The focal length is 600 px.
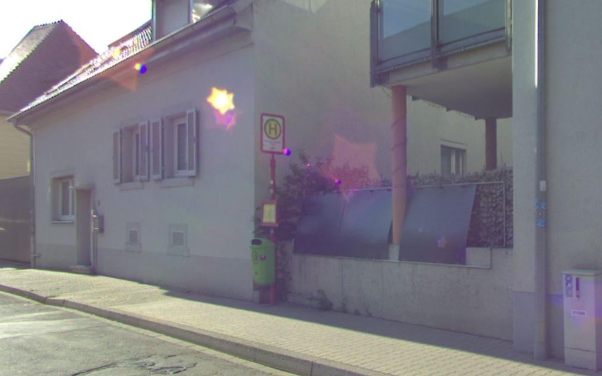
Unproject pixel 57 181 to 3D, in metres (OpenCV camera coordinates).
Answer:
(-7.07, -0.17, 19.04)

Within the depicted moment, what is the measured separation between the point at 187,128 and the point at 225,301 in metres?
3.51

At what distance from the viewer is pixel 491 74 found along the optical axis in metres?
7.57

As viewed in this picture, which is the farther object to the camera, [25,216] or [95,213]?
[25,216]

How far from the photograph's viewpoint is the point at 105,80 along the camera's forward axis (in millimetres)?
15099

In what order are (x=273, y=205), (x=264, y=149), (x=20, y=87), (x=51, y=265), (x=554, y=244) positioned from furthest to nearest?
1. (x=20, y=87)
2. (x=51, y=265)
3. (x=264, y=149)
4. (x=273, y=205)
5. (x=554, y=244)

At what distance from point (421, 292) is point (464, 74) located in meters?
2.81

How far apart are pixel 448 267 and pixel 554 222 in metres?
1.76

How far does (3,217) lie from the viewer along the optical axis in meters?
24.3

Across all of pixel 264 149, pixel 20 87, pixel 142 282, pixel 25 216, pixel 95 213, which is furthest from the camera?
pixel 20 87

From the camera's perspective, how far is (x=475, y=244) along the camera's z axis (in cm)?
687

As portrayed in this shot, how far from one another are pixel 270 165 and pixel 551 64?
511 cm

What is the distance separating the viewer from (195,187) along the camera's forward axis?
464 inches

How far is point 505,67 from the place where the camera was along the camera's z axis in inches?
285

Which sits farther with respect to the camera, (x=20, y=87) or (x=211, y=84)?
(x=20, y=87)

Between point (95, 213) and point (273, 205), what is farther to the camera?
point (95, 213)

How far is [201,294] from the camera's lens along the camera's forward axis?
1129 cm

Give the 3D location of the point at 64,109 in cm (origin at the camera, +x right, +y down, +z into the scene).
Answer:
(-639, -209, 1771)

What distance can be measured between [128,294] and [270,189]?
3783 mm

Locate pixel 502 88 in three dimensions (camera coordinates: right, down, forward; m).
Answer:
(2.94, -1.41, 8.43)

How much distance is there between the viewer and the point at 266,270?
9555 mm

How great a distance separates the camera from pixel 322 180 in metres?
9.71

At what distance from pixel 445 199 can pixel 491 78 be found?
5.86 ft
